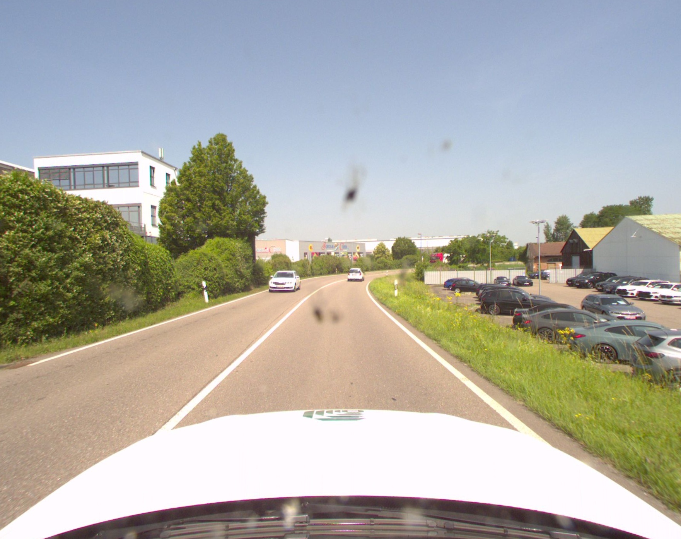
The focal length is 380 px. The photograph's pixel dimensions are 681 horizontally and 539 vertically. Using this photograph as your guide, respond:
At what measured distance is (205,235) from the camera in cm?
2479

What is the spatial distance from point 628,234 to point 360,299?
42.7m

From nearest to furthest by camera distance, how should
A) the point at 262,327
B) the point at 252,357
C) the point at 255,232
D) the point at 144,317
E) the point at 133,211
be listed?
the point at 252,357 → the point at 262,327 → the point at 144,317 → the point at 255,232 → the point at 133,211

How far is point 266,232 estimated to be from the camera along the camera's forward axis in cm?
2720

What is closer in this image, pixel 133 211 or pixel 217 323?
pixel 217 323

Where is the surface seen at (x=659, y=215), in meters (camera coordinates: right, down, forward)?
(36.44, -6.12, 44.30)

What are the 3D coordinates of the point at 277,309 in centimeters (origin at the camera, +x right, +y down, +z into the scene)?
(-253, 155, 1459)

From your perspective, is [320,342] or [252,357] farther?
[320,342]

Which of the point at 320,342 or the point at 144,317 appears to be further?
the point at 144,317

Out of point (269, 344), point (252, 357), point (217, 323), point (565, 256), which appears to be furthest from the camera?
point (565, 256)

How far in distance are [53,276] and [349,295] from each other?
16.2 meters

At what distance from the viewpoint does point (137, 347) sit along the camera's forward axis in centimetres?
754

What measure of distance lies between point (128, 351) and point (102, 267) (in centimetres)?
357

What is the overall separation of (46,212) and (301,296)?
14.3 metres

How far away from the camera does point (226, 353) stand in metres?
6.86

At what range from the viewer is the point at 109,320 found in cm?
1033

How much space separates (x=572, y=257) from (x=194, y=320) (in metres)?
68.9

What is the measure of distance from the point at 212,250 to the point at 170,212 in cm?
428

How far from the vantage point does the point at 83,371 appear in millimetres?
5686

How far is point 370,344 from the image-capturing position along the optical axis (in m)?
7.70

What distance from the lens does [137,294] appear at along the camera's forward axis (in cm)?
1199

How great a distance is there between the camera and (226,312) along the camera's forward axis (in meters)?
14.0

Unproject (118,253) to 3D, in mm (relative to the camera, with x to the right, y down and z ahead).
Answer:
(-6274, -441, 10338)
